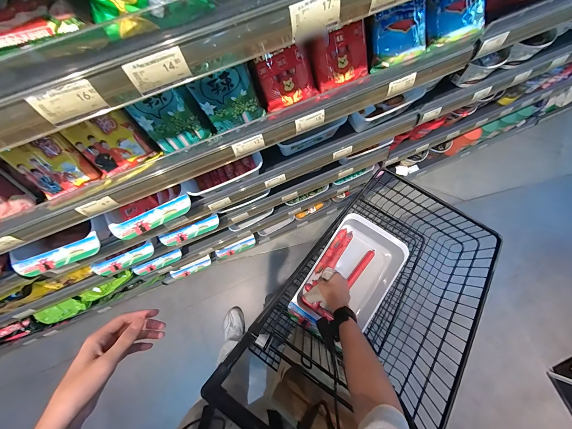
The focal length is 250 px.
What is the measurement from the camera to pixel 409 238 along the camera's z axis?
0.841 meters

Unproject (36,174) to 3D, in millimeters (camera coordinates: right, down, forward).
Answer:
(-437, -69, 433)

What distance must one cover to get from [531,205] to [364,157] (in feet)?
5.116

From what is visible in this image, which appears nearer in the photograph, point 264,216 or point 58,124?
point 58,124

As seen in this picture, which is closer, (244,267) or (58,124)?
(58,124)

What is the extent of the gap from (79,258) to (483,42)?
1100 mm

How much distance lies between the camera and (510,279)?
1.349 metres

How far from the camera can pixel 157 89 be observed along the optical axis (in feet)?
1.012

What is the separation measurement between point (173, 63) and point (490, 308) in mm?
1797

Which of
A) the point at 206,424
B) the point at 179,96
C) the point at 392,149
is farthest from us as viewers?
the point at 392,149

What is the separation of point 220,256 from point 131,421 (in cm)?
102.6

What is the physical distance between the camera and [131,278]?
1.139 meters

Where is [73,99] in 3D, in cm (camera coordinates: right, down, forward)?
(-24.1, -13.0, 28.1)

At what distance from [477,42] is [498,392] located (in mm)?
1655

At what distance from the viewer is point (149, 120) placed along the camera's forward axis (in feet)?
1.366

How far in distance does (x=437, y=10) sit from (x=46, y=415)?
90.1 centimetres

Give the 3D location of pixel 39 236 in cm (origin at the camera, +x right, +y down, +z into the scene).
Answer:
(-51.2, 4.6, 51.4)

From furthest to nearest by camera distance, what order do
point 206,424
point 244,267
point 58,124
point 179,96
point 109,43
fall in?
point 244,267
point 206,424
point 179,96
point 58,124
point 109,43

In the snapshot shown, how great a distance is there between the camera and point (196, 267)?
1.319 m

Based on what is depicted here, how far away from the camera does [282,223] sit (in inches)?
52.21

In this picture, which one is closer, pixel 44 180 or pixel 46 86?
pixel 46 86

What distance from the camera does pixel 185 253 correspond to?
3.756ft

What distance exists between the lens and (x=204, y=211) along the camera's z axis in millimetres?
750
